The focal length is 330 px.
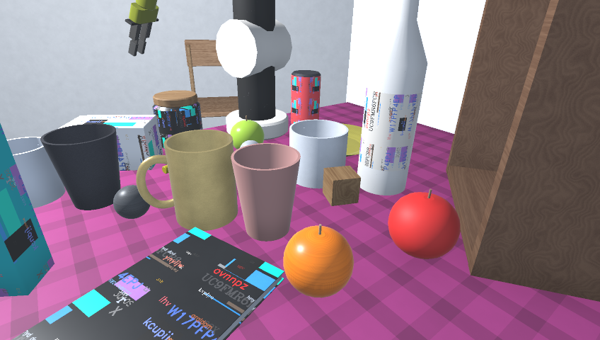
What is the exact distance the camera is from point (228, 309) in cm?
28.6

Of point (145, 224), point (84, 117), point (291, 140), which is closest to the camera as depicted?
point (145, 224)

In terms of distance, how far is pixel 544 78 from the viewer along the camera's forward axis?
256 millimetres

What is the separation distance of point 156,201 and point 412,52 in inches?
14.36

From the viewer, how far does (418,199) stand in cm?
35.0

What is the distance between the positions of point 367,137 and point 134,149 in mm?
370

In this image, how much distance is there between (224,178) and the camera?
0.391 metres

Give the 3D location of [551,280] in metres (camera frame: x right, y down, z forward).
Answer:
(0.245, 0.107, 0.322)

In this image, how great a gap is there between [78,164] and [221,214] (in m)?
0.184

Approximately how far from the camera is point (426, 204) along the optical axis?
0.342m

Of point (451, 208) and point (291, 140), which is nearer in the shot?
point (451, 208)

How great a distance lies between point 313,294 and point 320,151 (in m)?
0.233

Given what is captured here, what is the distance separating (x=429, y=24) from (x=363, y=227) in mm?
552

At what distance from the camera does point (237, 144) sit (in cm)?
60.2

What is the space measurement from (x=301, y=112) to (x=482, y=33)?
37.9 centimetres

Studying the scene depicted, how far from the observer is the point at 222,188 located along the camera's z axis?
0.393 meters

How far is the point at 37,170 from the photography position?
431 millimetres

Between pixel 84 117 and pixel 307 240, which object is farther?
pixel 84 117

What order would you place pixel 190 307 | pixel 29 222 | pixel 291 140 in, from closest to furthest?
pixel 190 307
pixel 29 222
pixel 291 140

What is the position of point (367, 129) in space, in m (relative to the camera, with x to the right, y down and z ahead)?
(0.096, -0.058, 0.469)

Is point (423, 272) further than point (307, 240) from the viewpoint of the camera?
Yes

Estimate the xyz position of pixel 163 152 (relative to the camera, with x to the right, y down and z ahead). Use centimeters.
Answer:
(-25.5, -3.2, 62.0)

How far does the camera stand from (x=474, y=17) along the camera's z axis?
0.661 meters
